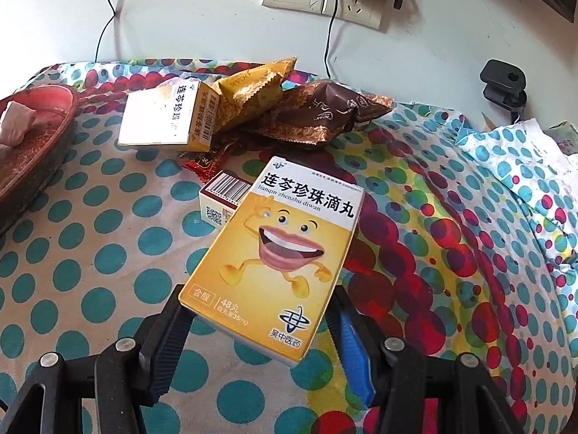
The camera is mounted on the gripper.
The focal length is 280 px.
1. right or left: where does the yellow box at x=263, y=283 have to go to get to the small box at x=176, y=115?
left
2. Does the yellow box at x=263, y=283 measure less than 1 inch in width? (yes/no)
no
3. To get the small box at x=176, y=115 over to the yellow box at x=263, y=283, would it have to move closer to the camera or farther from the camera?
closer
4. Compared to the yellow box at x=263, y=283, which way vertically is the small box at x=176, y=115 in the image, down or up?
up
